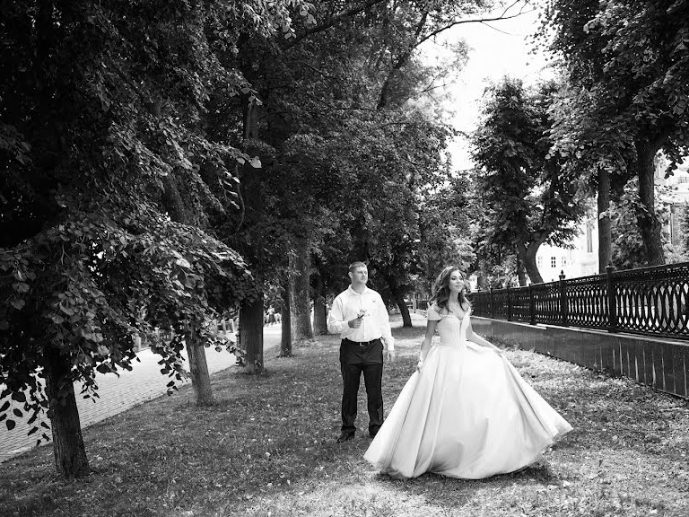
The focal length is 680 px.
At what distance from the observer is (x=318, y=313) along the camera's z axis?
3896cm

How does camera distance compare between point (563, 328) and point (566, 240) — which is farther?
point (566, 240)

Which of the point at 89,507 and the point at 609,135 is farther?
the point at 609,135

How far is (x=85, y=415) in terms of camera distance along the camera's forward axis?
1359cm

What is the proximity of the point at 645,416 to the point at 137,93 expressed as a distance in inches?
274

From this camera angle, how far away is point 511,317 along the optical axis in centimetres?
2389

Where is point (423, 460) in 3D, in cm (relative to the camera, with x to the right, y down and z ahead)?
(73, 185, 622)

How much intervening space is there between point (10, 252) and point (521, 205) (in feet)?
94.6

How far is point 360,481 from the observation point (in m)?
6.36

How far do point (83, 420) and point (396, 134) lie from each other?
9.36m

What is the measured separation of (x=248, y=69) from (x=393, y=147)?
144 inches

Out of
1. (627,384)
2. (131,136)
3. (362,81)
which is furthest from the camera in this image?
(362,81)

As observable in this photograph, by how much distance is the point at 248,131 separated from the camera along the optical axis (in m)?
15.5

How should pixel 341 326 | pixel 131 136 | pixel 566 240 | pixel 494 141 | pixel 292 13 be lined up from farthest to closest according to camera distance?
1. pixel 566 240
2. pixel 494 141
3. pixel 292 13
4. pixel 341 326
5. pixel 131 136

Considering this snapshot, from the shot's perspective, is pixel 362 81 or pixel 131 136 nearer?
pixel 131 136

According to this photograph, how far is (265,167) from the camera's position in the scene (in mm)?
15832

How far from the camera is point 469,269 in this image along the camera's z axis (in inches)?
2066

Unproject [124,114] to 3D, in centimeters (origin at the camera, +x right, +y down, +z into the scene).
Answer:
(-205, -134, 641)

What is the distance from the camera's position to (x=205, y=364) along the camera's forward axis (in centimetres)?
1296

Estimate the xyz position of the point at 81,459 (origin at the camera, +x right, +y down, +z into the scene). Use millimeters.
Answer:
(-2888, 2201, 7593)

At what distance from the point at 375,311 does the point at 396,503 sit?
3106 mm

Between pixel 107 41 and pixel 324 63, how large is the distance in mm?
10384

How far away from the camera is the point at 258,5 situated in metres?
7.36
